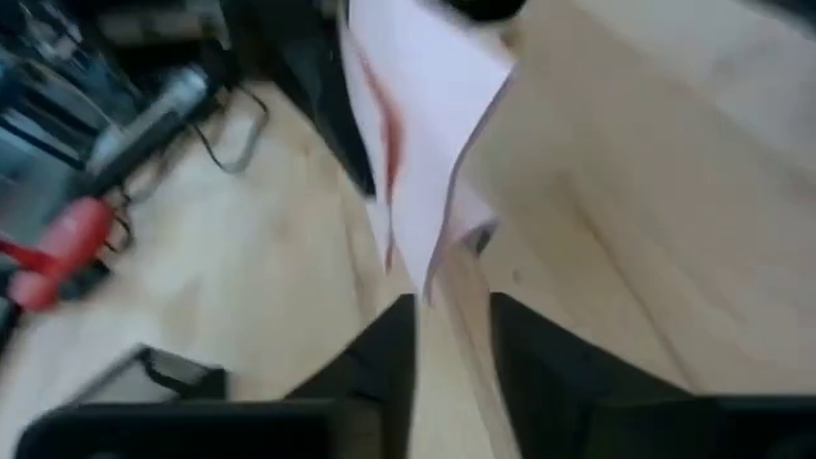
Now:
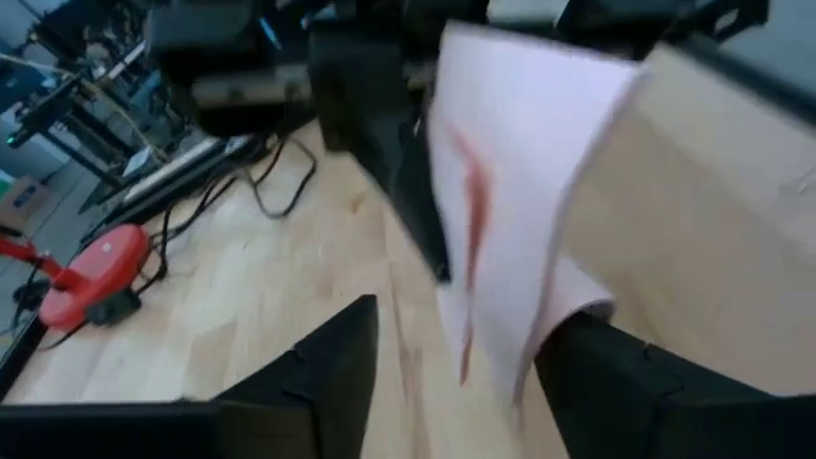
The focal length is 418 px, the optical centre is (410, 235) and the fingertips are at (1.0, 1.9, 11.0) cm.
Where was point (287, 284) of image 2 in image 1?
[247, 236]
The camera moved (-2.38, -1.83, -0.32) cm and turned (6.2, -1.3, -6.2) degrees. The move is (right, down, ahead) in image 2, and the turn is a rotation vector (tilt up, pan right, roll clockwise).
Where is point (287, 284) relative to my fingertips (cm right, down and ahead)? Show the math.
In image 1: (247, 236)
Lens distortion: small
Corrected for the turn = (247, 236) rotated by (-6.2, 1.3, 6.2) degrees = (256, 264)
Disparity in x = 256 - 287 = -31 px
Pixels from centre = 256 - 410 = -154 px
Depth = (focal length * move right - pixels from centre * move ahead) / disparity = (418 * (-2.38) - (-154) * (-0.32)) / (-31) = (-994.84 - 49.28) / (-31) = -1044.12 / (-31) = 33.7 cm
Right of the camera = (x - centre x) * depth / focal length = (287 - 410) * 33.7 / 418 = -9.9 cm
Down from the camera = (y - centre y) * depth / focal length = (284 - 235) * 33.7 / 418 = 4.0 cm
From the fingertips = (right, down, depth) - fingertips = (-9.9, 4.0, 33.7) - (1.0, 1.9, 11.0) = (-10.9, 2.1, 22.7) cm
Is that point where the fingertips would close? no
